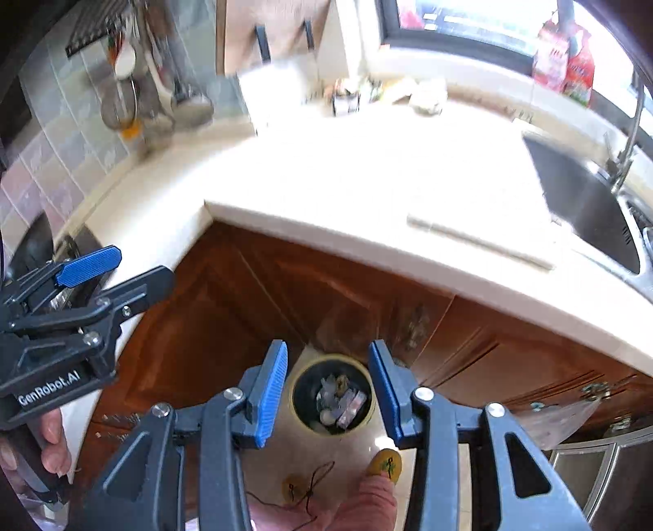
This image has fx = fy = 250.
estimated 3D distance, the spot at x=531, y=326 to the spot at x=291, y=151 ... 404 mm.
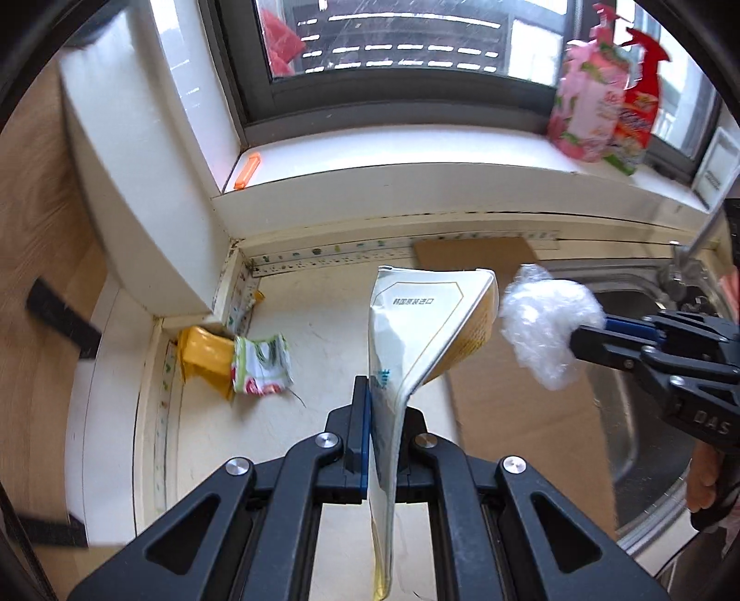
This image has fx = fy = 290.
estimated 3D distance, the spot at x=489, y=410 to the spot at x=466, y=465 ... 183 mm.
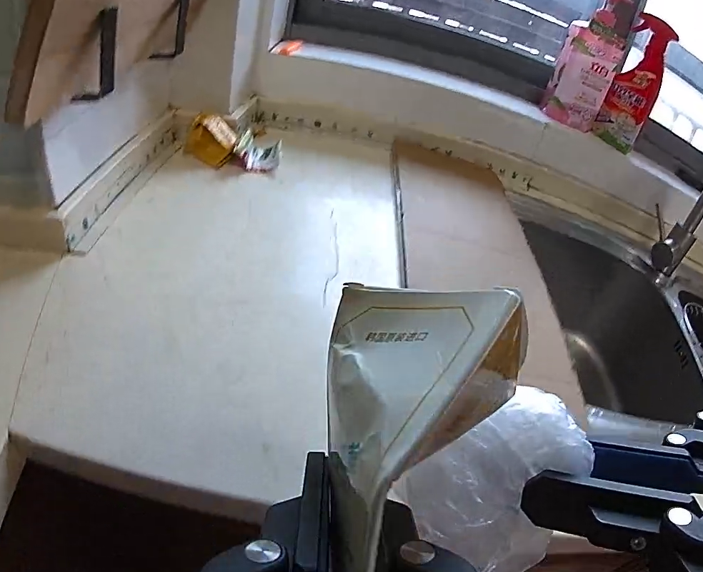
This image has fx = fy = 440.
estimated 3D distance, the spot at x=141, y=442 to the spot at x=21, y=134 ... 287 mm.
